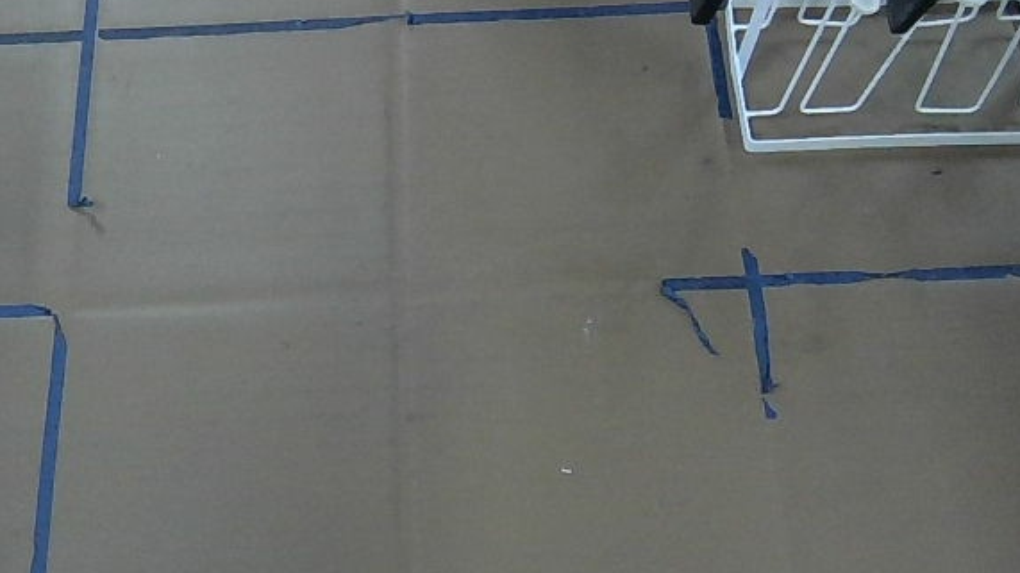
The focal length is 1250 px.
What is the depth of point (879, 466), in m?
0.817
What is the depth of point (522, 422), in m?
0.842
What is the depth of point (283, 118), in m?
0.950
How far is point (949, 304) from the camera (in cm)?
86.1
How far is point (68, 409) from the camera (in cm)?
86.1
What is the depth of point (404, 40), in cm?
97.9
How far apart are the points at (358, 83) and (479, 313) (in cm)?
21.6
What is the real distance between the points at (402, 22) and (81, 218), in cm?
29.4
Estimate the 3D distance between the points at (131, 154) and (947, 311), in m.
0.598
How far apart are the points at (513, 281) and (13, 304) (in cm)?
36.0
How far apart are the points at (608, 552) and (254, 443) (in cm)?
24.5
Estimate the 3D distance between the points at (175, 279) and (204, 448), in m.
0.132
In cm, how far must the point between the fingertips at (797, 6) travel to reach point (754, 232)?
34.2
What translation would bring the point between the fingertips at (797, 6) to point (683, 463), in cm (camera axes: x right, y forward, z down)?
1.1, 25.4, 23.9
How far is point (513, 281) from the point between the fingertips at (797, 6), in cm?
34.9
